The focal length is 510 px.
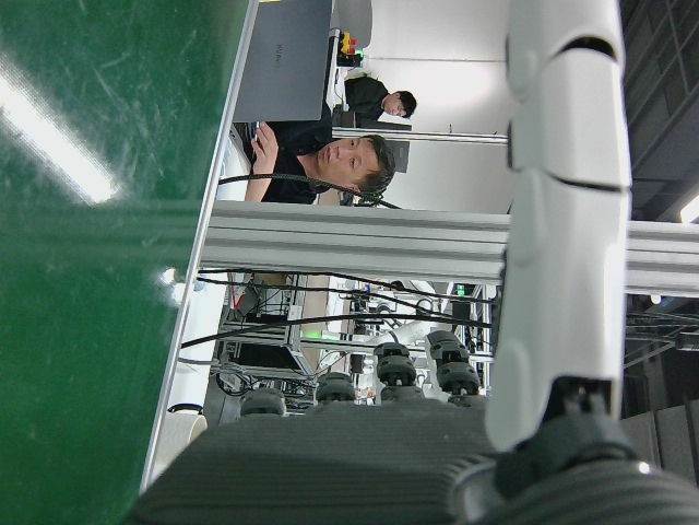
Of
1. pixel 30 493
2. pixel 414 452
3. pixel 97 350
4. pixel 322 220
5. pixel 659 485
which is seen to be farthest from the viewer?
pixel 322 220

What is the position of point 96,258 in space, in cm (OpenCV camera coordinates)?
(-10.0, -0.3, 19.9)

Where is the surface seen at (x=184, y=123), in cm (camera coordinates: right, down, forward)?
(-9.1, -7.8, 27.8)

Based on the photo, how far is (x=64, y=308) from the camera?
0.181 metres

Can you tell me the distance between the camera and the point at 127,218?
0.727 feet

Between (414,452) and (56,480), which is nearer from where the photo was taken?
(414,452)

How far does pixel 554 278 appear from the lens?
0.094 meters

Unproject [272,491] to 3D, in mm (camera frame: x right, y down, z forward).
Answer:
(-15, 43, 96)

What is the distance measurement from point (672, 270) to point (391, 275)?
0.815ft

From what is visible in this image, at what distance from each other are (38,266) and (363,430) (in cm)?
12.1

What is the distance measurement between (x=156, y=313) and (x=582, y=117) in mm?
218

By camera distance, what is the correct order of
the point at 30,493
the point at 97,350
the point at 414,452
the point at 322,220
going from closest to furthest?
the point at 414,452, the point at 30,493, the point at 97,350, the point at 322,220

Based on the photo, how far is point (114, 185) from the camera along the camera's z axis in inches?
8.16

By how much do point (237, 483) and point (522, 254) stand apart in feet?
0.234

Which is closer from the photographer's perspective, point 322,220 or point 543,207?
point 543,207

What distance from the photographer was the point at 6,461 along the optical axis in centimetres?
15.7

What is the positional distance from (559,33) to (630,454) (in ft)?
0.333

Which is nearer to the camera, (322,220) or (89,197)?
(89,197)

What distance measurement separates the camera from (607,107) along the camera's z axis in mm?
124

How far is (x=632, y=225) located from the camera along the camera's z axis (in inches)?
18.27

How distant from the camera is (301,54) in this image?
1144 mm

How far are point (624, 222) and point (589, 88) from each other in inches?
1.84

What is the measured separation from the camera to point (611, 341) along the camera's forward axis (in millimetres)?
91
